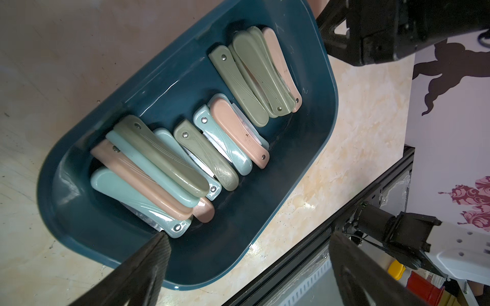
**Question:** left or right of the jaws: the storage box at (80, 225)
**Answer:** Left

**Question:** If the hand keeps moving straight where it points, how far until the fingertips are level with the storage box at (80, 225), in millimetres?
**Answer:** 17 mm

